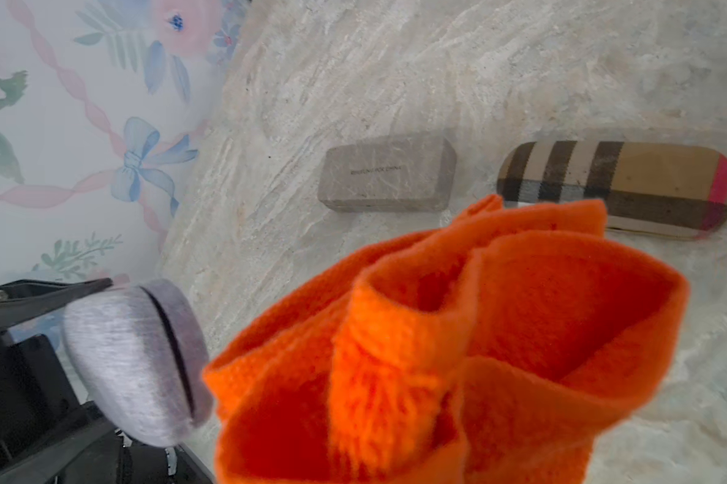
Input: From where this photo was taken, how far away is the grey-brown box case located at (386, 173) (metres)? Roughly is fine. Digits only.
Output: 0.44
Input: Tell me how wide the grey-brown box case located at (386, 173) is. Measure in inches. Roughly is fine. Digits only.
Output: 3
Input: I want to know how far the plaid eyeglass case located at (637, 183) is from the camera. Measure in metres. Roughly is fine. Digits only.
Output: 0.30
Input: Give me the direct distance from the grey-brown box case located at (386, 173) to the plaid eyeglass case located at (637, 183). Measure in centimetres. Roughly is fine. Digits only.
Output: 23
